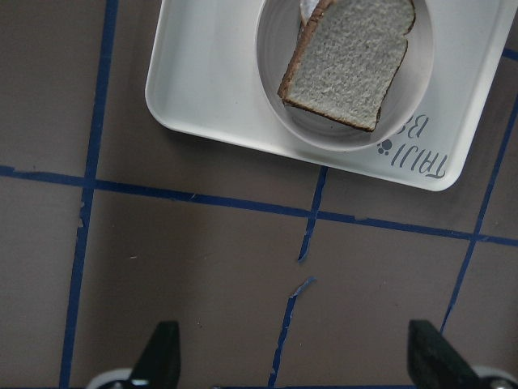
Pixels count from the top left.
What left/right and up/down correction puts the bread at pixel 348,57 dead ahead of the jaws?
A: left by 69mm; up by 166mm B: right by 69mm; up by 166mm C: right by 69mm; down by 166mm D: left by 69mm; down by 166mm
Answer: B
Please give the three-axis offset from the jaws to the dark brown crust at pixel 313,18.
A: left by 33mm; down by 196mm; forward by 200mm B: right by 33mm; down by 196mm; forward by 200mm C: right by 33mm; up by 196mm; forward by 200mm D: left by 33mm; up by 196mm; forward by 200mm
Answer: C
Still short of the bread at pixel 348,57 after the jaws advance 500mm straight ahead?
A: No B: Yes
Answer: A
